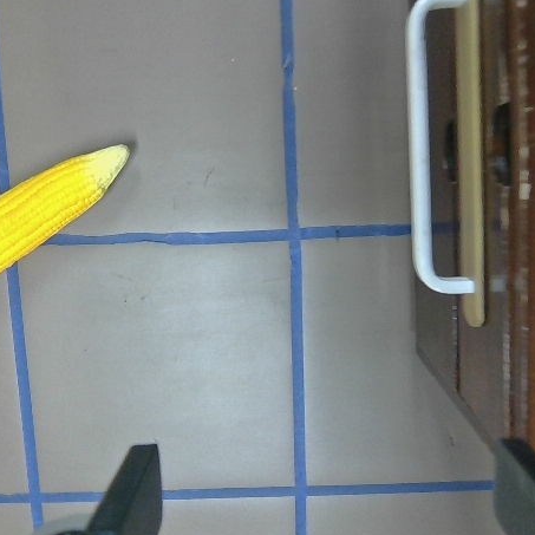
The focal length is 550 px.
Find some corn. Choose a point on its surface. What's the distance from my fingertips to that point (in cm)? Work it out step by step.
Where the fingertips would meet: at (323, 453), depth ≈ 16.0 cm
Corn: at (24, 216), depth ≈ 42.2 cm
Forward = object depth - fingertip depth = 42.2 - 16.0 = 26.2 cm
Right of the fingertips ≈ -21.0 cm
Down from the fingertips ≈ -8.9 cm
Total distance = √(forward² + right² + down²) = √(26.2² + (-21.0)² + (-8.9)²) = 34.7 cm
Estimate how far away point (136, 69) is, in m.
0.452
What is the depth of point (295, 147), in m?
0.461
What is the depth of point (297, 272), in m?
0.477
